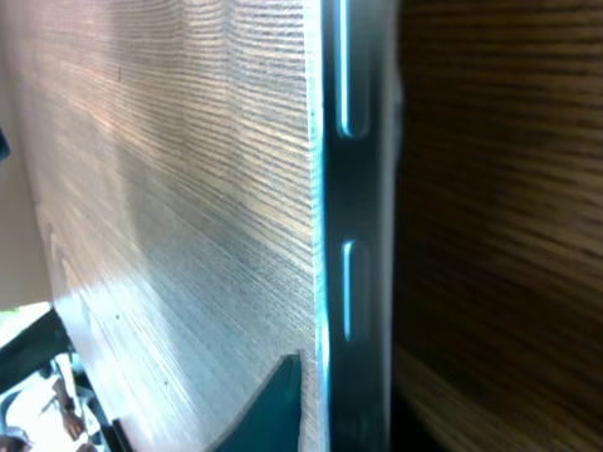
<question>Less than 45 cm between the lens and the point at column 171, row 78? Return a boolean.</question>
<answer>true</answer>
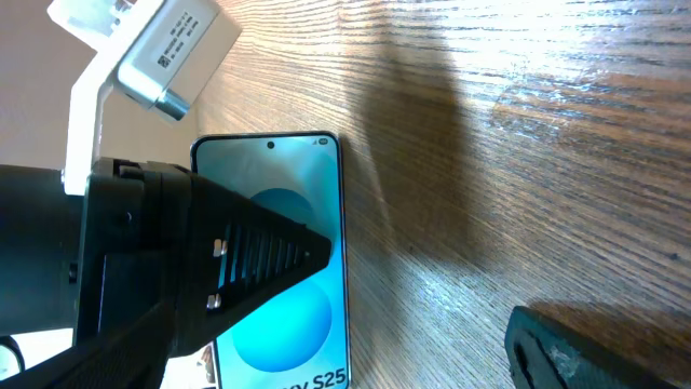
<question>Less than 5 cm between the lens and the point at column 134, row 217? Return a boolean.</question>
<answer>false</answer>
